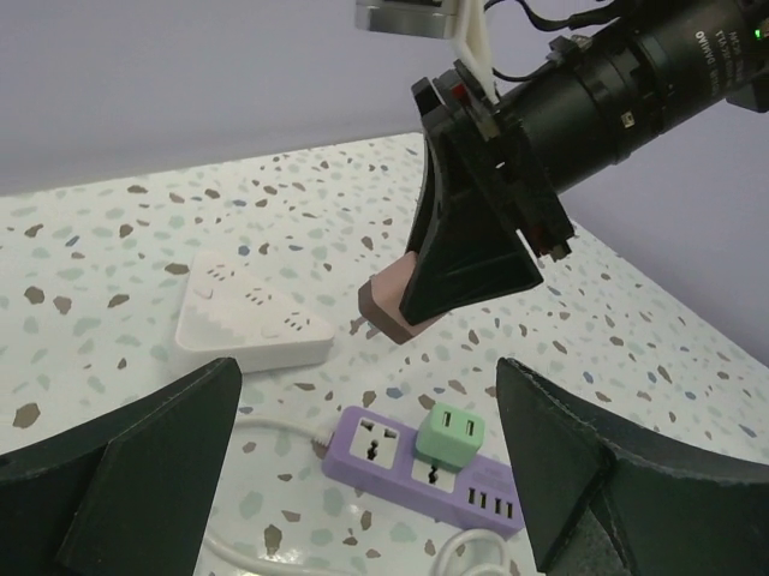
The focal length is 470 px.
the way the white triangular power strip seen at <233, 317> has to move sideways to be horizontally centred in the shot: right.
Looking at the image, the white triangular power strip seen at <233, 317> is positioned relative to the green plug in this vertical direction: up.
Vertical direction of the purple power strip seen at <482, 501> from the white triangular power strip seen at <233, 317> in the frame: down
Horizontal move in the image needed to bring the green plug to the white triangular power strip seen at <233, 317>: left.
In this picture, the white triangular power strip seen at <233, 317> is positioned, with respect to the purple power strip seen at <482, 501>, to the left.
